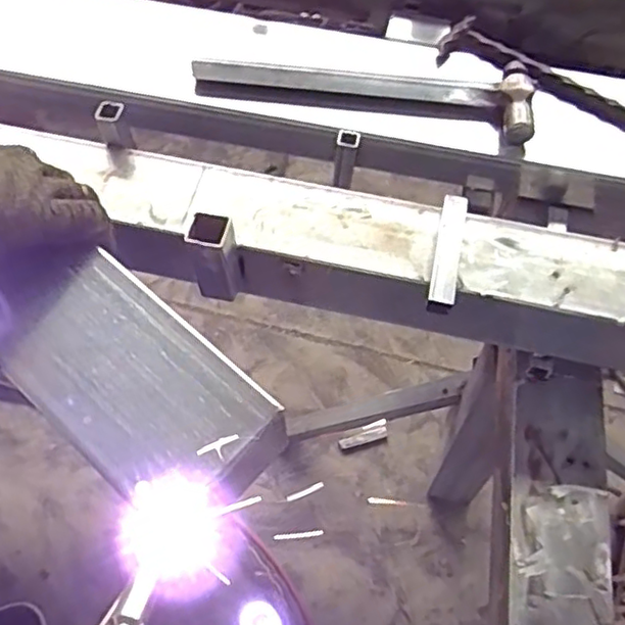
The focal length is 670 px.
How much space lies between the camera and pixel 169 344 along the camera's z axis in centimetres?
42.2

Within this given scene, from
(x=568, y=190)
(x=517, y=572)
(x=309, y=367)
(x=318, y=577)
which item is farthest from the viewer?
(x=309, y=367)

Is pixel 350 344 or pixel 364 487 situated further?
pixel 350 344

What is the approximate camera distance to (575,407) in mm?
587

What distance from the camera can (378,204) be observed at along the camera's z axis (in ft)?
1.869

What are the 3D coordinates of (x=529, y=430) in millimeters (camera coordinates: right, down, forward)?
(188, 102, 579)

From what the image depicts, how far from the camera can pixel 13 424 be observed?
123.1 cm

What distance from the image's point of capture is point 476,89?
67.2 centimetres

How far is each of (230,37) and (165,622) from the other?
0.856 m

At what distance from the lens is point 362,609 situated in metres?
1.097

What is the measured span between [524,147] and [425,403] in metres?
0.426

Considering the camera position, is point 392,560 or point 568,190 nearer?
point 568,190

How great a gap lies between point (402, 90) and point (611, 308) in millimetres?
300

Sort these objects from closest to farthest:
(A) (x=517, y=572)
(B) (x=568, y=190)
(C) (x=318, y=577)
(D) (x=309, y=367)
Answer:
(A) (x=517, y=572), (B) (x=568, y=190), (C) (x=318, y=577), (D) (x=309, y=367)

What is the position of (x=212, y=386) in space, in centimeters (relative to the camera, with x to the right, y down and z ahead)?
(-6.1, 4.5, 40.9)

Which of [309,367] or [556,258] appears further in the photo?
[309,367]

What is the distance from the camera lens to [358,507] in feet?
3.864

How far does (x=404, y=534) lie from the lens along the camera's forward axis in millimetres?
1159

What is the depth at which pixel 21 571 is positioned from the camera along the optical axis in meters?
1.094

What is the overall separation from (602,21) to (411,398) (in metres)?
0.536

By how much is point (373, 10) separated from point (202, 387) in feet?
1.896

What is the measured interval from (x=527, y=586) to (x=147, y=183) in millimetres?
453

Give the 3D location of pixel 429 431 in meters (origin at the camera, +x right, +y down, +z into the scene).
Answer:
(0.217, 0.221, 1.240)
